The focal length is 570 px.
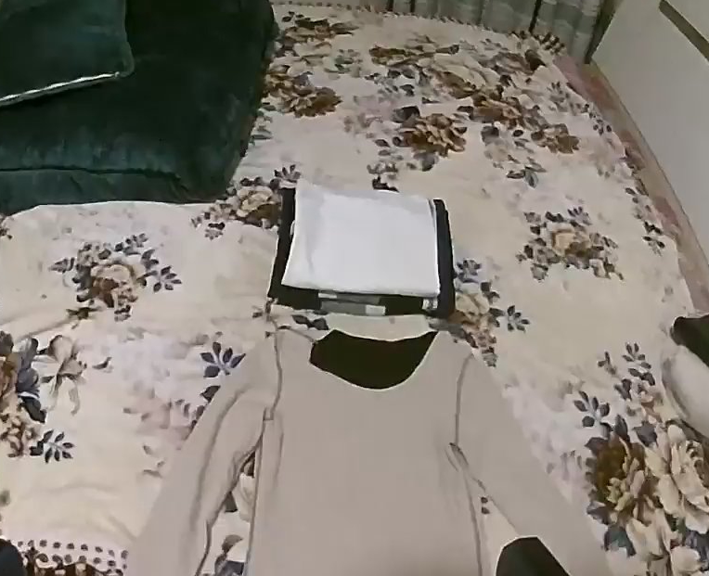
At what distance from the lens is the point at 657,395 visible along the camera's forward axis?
35.12 inches

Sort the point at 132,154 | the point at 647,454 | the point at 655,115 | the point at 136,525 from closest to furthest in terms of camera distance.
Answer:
1. the point at 136,525
2. the point at 647,454
3. the point at 132,154
4. the point at 655,115

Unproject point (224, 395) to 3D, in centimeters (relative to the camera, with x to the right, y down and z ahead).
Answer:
(-18.4, 15.1, 77.8)

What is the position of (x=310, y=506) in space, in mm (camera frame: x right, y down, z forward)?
(-53, 282, 696)

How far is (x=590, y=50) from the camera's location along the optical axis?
175.0cm

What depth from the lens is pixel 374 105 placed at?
126.8 centimetres

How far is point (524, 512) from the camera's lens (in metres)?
0.73

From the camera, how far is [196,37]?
1117 millimetres

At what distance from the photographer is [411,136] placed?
1.21 meters

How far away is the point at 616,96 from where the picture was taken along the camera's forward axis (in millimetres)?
1576

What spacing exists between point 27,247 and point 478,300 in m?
0.82

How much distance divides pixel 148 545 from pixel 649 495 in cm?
74.8

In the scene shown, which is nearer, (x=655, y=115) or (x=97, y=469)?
(x=97, y=469)

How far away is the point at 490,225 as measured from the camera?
107.3 centimetres

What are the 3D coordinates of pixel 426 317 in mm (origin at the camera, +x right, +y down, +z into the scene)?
(118, 47, 930)

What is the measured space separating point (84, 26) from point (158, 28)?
0.16 m

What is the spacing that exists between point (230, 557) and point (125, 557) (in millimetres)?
136

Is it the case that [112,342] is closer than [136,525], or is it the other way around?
[136,525]

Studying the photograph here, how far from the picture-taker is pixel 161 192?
1017 mm

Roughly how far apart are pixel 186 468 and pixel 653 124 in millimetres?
1467

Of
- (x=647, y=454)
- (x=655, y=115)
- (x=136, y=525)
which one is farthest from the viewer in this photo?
(x=655, y=115)

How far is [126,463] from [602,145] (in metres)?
1.26
